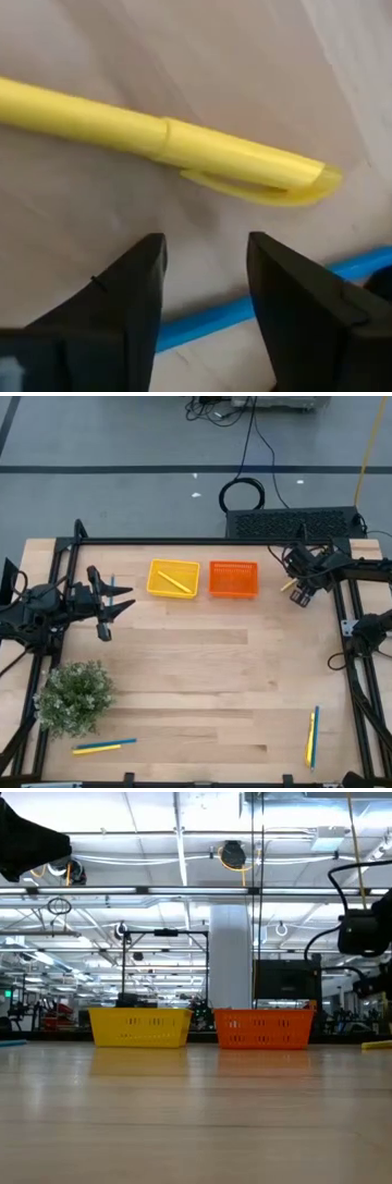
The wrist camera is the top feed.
**What movement along the gripper's own three axes takes its tips to the yellow stick at (58,110)? No need to be exact. Reply in plain English.**
The yellow stick at (58,110) is 34 mm left, 41 mm up and 12 mm back.

**Work out how much the end effector should move sideways and vertically to point at the blue stick at (212,315). No need to be exact. Reply in plain English.**
The move is 4 mm right and 26 mm down.

